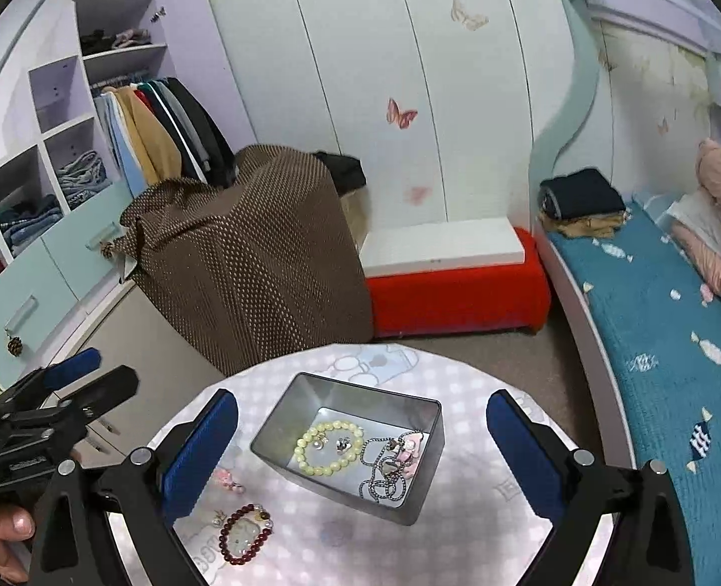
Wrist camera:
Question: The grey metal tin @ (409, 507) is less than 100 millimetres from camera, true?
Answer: No.

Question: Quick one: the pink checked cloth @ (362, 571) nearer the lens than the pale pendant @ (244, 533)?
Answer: Yes.

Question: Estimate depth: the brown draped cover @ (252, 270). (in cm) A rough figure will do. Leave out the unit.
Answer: 65

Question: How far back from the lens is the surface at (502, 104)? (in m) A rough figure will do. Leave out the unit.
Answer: 0.93

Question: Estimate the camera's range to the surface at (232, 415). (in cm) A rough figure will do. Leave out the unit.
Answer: 10

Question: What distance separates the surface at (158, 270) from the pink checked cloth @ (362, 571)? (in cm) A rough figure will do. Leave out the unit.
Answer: 86

